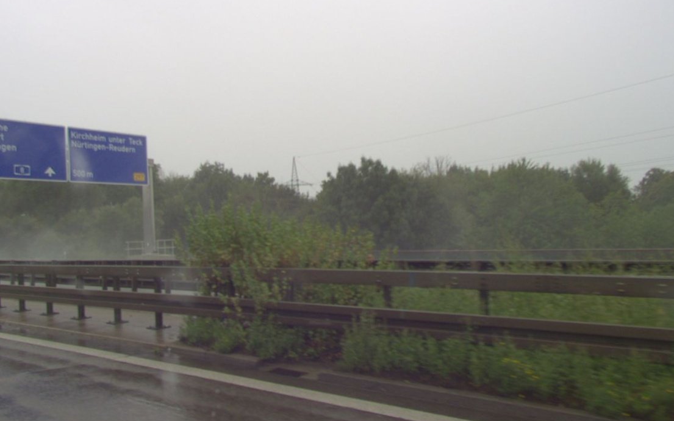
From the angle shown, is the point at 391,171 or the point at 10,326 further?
the point at 391,171

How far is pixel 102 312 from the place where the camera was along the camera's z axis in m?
12.7

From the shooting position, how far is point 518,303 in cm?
803

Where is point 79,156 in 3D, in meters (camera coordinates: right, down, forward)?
(-18.09, -3.70, 41.74)

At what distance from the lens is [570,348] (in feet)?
18.8

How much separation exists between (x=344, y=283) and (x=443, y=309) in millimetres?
1470

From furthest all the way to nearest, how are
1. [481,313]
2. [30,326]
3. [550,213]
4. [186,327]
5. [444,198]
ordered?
1. [444,198]
2. [550,213]
3. [30,326]
4. [186,327]
5. [481,313]

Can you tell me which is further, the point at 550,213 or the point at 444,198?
the point at 444,198

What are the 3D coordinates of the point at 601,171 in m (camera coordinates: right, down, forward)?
(33.58, -4.81, 80.79)

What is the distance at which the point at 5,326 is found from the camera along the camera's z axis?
11880 mm

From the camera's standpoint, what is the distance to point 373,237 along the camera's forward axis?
398 inches

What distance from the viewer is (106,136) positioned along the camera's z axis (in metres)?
43.4

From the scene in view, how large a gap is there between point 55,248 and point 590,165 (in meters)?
65.3

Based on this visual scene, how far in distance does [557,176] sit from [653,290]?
47041 millimetres

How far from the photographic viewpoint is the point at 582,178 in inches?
3213

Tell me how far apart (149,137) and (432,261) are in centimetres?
3970

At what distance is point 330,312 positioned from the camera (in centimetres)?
750

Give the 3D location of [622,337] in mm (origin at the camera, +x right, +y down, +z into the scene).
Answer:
(2539, 1109, 5590)

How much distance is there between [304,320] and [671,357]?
411cm

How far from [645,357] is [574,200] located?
152ft

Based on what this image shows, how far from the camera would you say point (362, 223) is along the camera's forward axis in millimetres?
10312

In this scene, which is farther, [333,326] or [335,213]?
[335,213]

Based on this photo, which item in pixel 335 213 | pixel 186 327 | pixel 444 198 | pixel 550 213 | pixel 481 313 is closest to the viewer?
pixel 481 313
